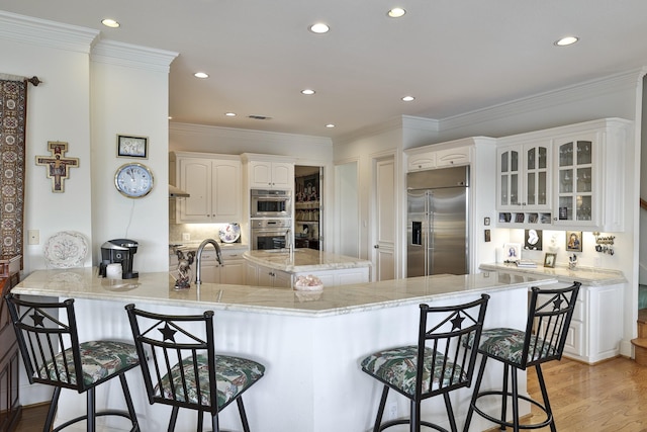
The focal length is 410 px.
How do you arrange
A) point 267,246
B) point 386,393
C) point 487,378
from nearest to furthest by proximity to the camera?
point 386,393
point 487,378
point 267,246

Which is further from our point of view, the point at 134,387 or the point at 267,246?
the point at 267,246

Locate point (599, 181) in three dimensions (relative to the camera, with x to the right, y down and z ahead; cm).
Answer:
(257, -32, 383)

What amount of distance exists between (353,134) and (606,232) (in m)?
3.84

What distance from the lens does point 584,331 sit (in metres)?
3.80

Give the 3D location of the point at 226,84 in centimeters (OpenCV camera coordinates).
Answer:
(-97, -132, 412)

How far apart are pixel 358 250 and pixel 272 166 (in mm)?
1939

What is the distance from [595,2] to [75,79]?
3.45 metres

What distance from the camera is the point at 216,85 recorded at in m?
4.16

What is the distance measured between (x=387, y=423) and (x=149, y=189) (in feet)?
7.86

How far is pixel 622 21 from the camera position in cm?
277

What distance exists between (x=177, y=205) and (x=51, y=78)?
322 cm

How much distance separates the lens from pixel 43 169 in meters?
2.81

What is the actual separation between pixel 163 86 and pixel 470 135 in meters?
3.86

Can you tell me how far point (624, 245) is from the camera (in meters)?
3.94

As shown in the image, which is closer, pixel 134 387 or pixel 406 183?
pixel 134 387

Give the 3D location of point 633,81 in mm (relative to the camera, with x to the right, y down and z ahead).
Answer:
(2855, -1239, 3789)

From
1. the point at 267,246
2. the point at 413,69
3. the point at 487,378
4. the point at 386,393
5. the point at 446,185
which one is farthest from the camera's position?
the point at 267,246

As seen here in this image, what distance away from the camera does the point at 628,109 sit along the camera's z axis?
385cm

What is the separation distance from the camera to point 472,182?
4.73 m

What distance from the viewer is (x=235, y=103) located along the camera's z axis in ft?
16.0

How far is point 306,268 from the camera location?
379 cm

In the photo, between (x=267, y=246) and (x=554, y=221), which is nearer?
(x=554, y=221)
